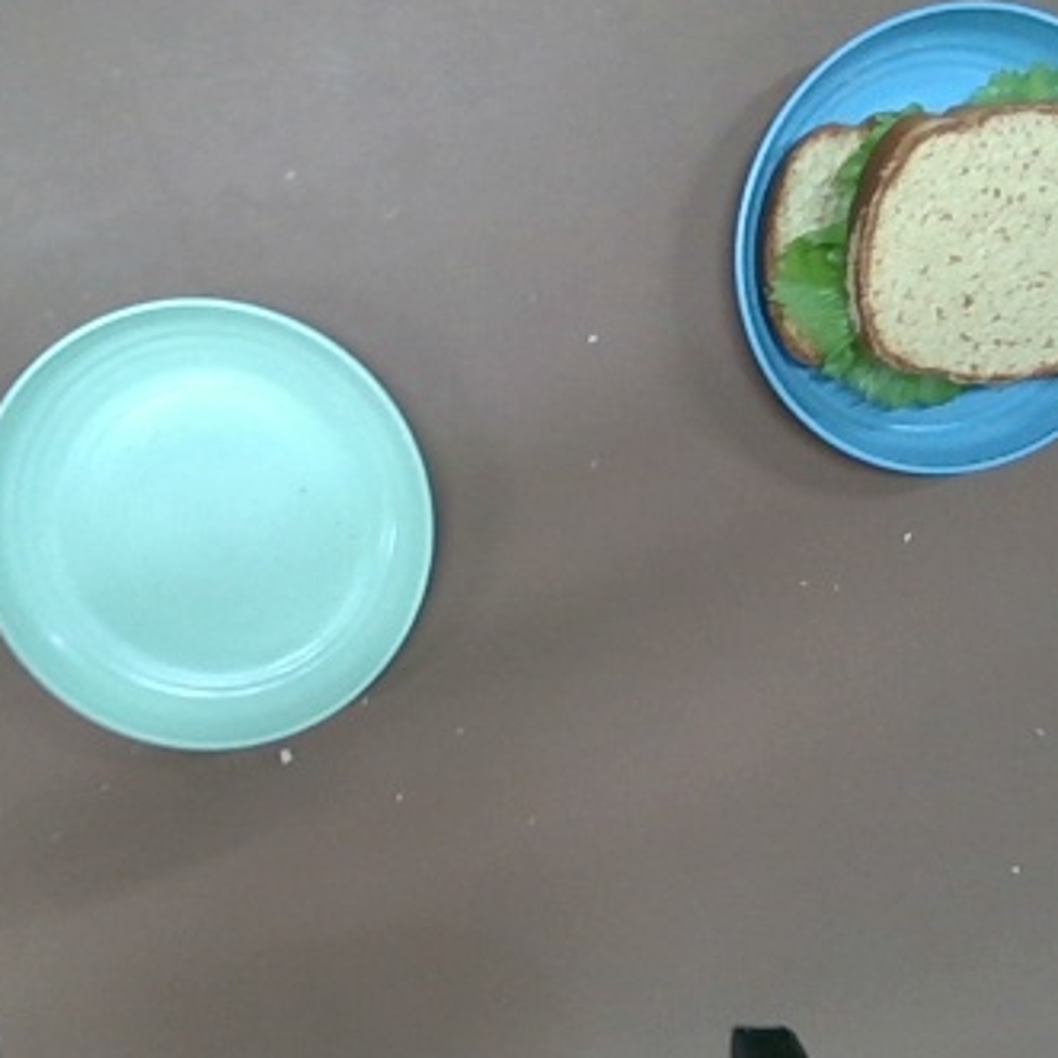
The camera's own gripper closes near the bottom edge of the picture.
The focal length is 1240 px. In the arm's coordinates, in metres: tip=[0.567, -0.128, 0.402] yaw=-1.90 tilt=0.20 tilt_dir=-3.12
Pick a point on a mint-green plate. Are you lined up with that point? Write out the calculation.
Mint-green plate: at (199, 493)
Going straight down, the gripper lands at: (362, 484)
Error right in the picture ≈ -0.072 m
Error up in the picture ≈ -0.002 m
Picture right, in the arm's axes = (cos(yaw), sin(yaw)) = (cos(-1.90), sin(-1.90)) = (-0.323, -0.946)
Picture up, in the arm's axes = (-sin(yaw), cos(yaw)) = (0.946, -0.323)
Move = error right * picture right + error up * picture up = -0.072 * (-0.323, -0.946) + (-0.002) * (0.946, -0.323) = (0.021, 0.069) m
Target = tip + move = (0.567, -0.128) + (0.021, 0.069) = (0.588, -0.059) m
Distance to move = sqrt(0.021^2 + 0.069^2) = 0.072 m
Lined up (within 0.02 m)? 0.072 >= 0.02, so no
